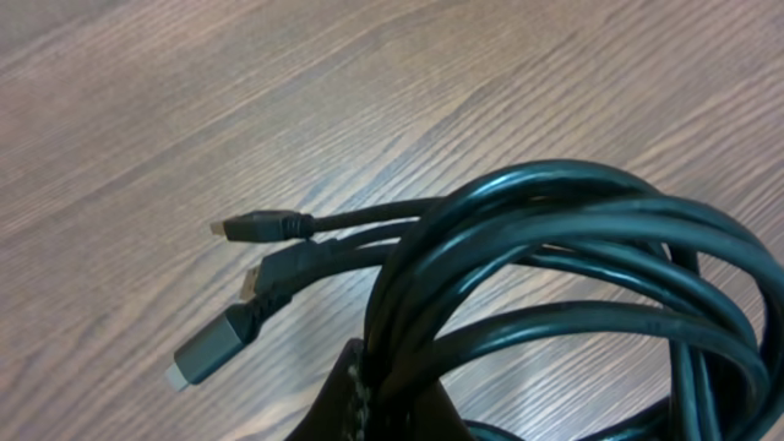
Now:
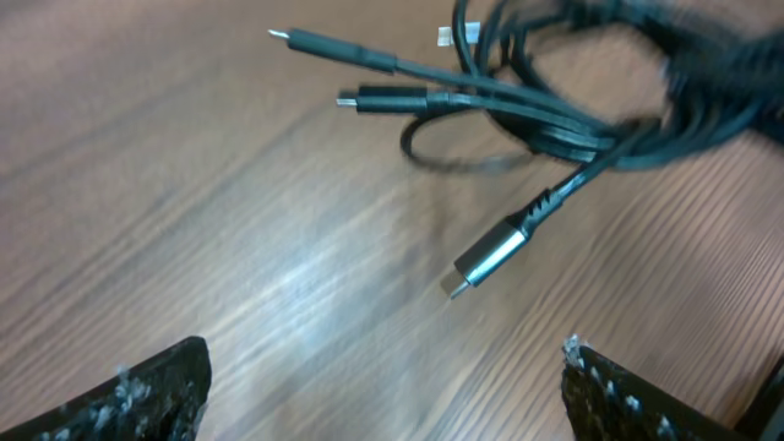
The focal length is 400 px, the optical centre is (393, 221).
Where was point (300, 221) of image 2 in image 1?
hidden
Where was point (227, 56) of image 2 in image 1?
[386, 27]
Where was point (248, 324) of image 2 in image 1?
hidden
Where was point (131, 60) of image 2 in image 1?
[286, 31]
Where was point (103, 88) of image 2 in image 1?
[258, 61]
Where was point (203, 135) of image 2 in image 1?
[362, 116]
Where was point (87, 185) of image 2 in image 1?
[243, 167]
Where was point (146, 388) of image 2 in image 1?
on the gripper
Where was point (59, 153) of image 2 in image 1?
[216, 131]
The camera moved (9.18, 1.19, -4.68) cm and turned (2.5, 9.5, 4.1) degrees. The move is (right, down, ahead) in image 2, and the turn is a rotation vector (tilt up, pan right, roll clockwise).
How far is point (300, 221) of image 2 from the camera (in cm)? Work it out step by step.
In image 1: hidden, so can't triangulate
Depth ≈ 36.0 cm
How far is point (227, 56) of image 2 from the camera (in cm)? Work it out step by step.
In image 1: (386, 27)
Lens distortion: small
Corrected for the turn = (386, 27) rotated by (-2.5, -9.5, -4.1) degrees = (306, 48)
Shift in x = 306 - 227 = 79 px
Pixels from centre = 306 - 393 = -87 px
Depth = (focal length × move right - pixels from centre × move ahead) / shift = (400 × 9.18 - (-87) × (-4.68)) / 79 = (3672 - 407.16) / 79 = 3264.84 / 79 = 41.3 cm
